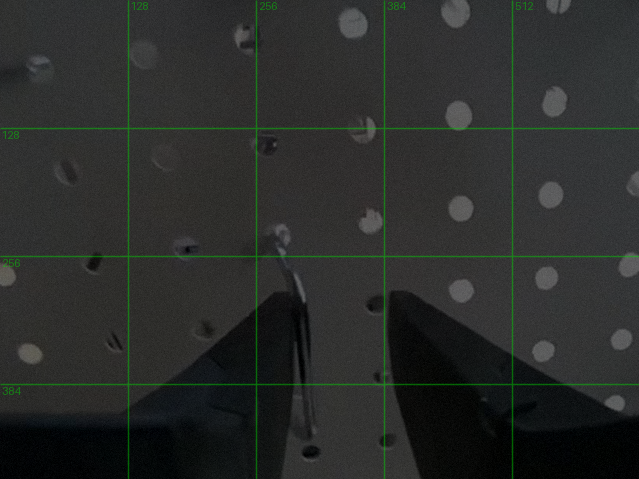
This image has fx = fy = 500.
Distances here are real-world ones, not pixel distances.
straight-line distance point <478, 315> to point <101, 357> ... 11 centimeters
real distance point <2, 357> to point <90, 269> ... 4 centimeters
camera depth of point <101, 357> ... 14 centimeters
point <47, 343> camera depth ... 14 centimeters
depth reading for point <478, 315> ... 16 centimeters
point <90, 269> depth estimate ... 14 centimeters
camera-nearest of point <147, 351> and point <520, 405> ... point <520, 405>
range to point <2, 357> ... 14 centimeters
